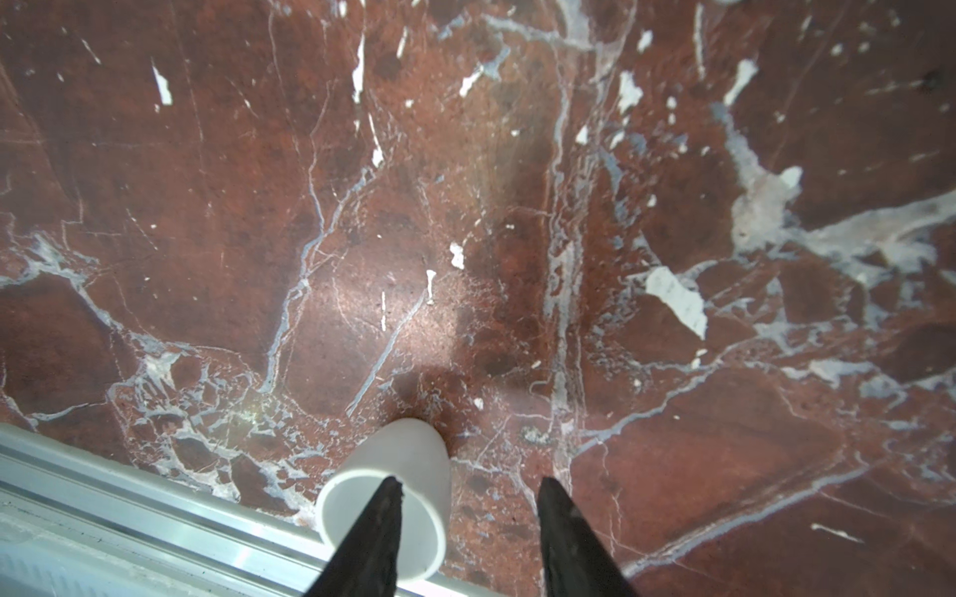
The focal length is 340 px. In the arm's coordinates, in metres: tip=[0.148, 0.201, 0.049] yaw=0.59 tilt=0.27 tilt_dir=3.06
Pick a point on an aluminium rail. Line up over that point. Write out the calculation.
Aluminium rail: pixel (104, 496)
Where the gripper would land: (484, 403)
Gap right in the image ~ -0.221 m
Gap up in the image ~ -0.083 m
Image right, in the arm's axes = (cos(yaw), sin(yaw)) = (cos(0.59), sin(0.59)) = (0.831, 0.556)
Image up, in the arm's axes = (-sin(yaw), cos(yaw)) = (-0.556, 0.831)
Move = gap right * image right + gap up * image up = -0.221 * (0.831, 0.556) + (-0.083) * (-0.556, 0.831) = (-0.138, -0.192) m
Target = tip + move = (0.148, 0.201) + (-0.138, -0.192) = (0.010, 0.009) m
Distance to move = sqrt((-0.138)**2 + (-0.192)**2) = 0.236 m
Lined up to begin with (within 0.02 m)? 0.236 >= 0.02, so no
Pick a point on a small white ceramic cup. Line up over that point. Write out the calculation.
Small white ceramic cup: pixel (423, 466)
Where the gripper would land: (484, 403)
Gap right in the image ~ -0.017 m
Gap up in the image ~ -0.007 m
Image right, in the arm's axes = (cos(yaw), sin(yaw)) = (cos(0.59), sin(0.59)) = (0.831, 0.556)
Image up, in the arm's axes = (-sin(yaw), cos(yaw)) = (-0.556, 0.831)
Move = gap right * image right + gap up * image up = -0.017 * (0.831, 0.556) + (-0.007) * (-0.556, 0.831) = (-0.010, -0.015) m
Target = tip + move = (0.148, 0.201) + (-0.010, -0.015) = (0.138, 0.186) m
Distance to move = sqrt((-0.010)**2 + (-0.015)**2) = 0.018 m
Lined up to begin with (within 0.02 m)? 0.018 < 0.02, so yes
